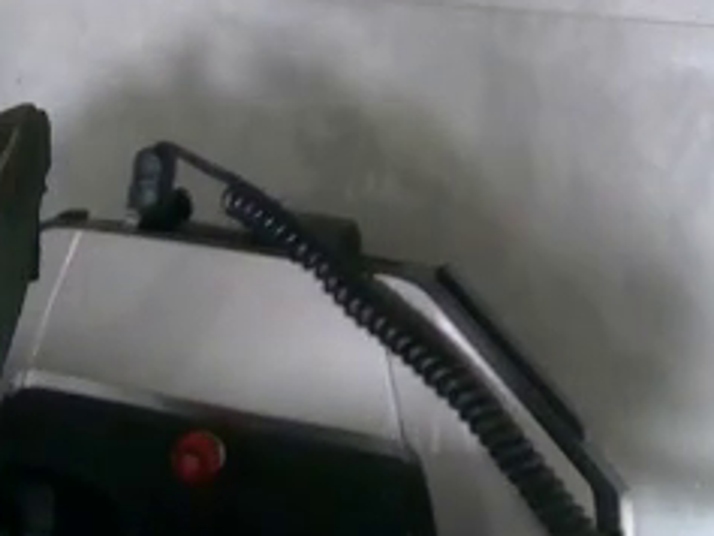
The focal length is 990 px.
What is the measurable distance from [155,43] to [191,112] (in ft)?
0.225

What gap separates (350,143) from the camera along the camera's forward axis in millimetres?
796

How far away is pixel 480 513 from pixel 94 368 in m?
0.237

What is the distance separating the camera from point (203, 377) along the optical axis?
0.572 metres

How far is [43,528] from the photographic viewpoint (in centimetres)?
61.4

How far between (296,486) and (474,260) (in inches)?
11.33

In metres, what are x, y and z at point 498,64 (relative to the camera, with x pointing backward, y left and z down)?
(-0.759, -0.111, -0.161)

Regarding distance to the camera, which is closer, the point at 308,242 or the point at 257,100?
the point at 308,242

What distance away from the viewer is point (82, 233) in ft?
1.889

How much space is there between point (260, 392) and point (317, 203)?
10.95 inches

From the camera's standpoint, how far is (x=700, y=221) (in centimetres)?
74.8

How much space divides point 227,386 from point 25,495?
0.505 feet

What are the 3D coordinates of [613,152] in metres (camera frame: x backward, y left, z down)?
(-0.750, -0.196, -0.091)

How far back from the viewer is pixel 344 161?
80.3 cm

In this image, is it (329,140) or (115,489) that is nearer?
(115,489)

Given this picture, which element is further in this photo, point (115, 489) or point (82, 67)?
point (82, 67)

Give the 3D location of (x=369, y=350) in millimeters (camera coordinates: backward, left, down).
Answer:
(-540, -6, 43)

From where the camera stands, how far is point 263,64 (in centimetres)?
80.6

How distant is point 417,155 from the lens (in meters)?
0.785

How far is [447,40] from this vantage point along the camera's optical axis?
76.5 cm

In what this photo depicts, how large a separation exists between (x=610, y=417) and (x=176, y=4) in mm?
492
